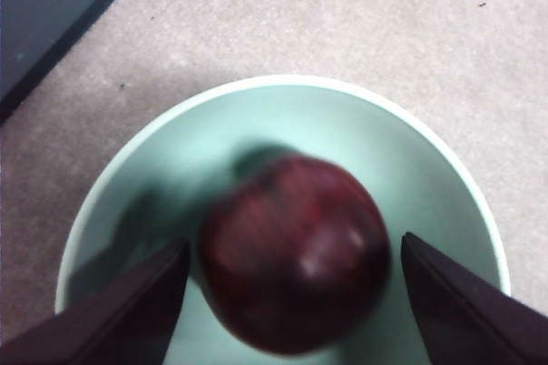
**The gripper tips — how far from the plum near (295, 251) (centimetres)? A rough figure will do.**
about 2 cm

